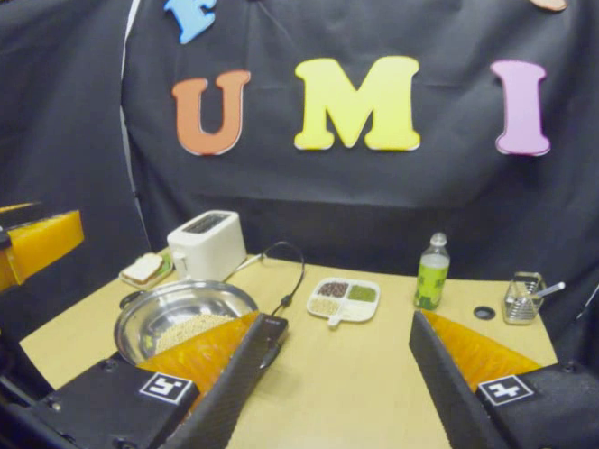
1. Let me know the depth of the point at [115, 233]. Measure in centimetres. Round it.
about 97 cm
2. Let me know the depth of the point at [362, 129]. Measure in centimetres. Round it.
about 77 cm
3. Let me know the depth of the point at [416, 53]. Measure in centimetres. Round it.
about 64 cm
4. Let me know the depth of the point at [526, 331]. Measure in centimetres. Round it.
about 46 cm
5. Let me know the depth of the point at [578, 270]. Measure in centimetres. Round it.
about 62 cm
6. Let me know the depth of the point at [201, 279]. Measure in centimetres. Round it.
about 71 cm
